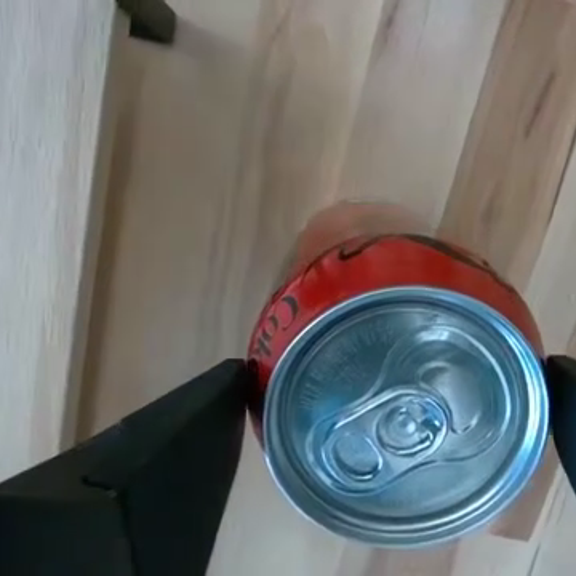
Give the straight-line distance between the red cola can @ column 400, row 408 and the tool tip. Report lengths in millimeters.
12 mm
